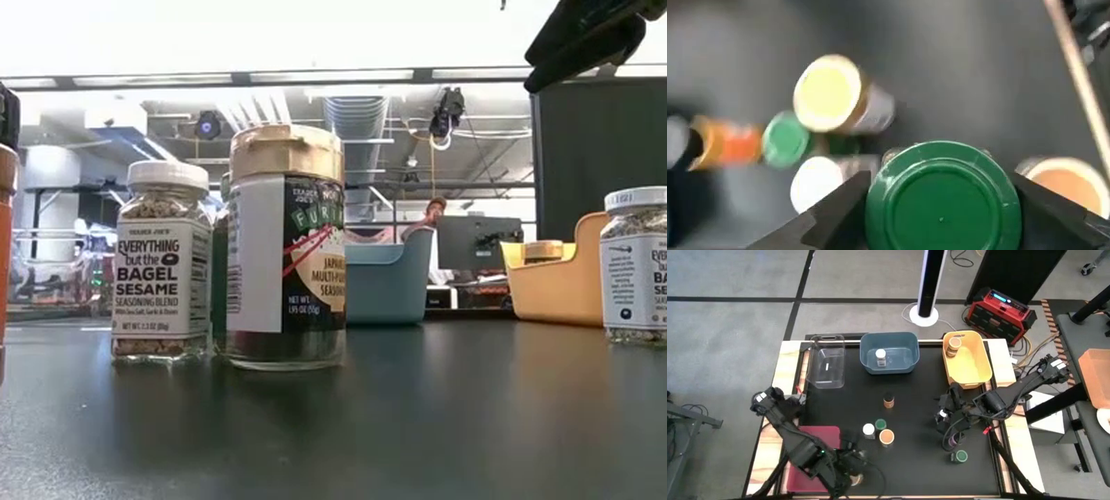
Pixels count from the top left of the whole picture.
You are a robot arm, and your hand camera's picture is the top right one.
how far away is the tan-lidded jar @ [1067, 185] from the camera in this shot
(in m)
0.20 metres

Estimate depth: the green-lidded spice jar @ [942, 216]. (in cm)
8 centimetres

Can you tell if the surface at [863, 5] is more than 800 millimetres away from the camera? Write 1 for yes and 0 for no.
0

